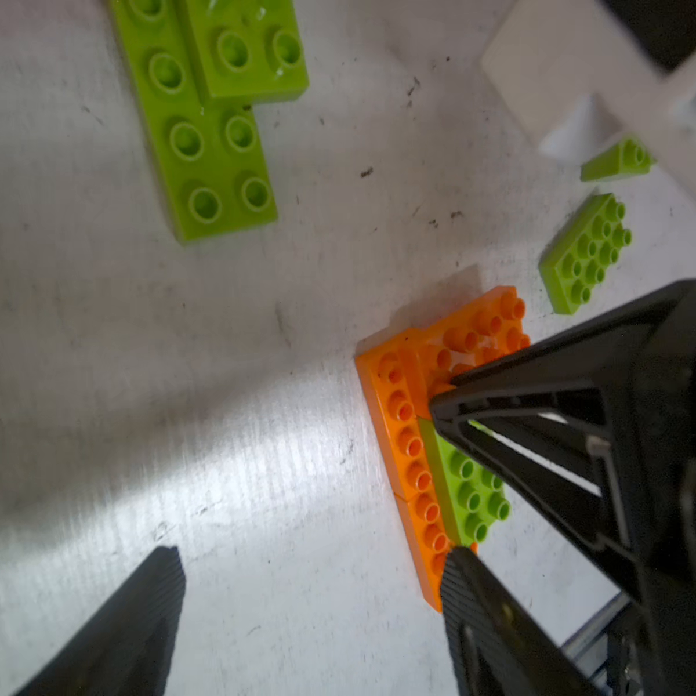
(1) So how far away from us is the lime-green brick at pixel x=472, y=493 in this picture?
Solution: 17.6 centimetres
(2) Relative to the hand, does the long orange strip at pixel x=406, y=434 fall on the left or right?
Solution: Right
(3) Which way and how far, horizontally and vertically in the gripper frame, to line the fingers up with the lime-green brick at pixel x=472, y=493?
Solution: Right by 7.3 centimetres, down by 4.7 centimetres
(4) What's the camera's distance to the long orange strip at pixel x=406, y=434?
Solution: 16.3 centimetres
